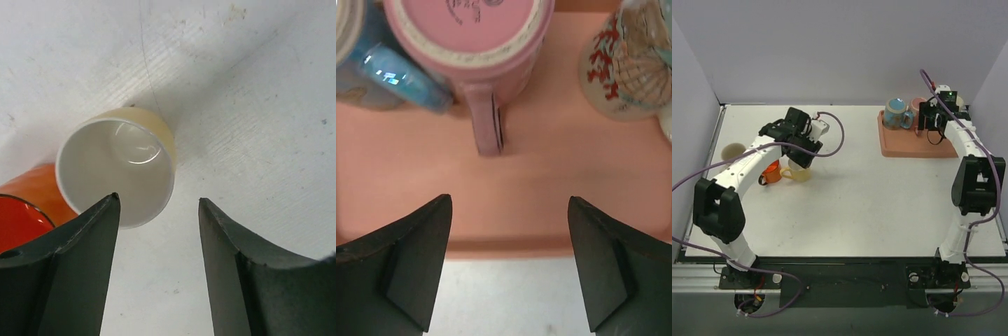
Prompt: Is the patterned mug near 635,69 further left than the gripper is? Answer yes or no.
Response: No.

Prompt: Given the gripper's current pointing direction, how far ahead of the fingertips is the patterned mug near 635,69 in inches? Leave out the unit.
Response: 2.8

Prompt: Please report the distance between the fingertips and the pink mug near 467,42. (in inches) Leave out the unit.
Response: 3.2

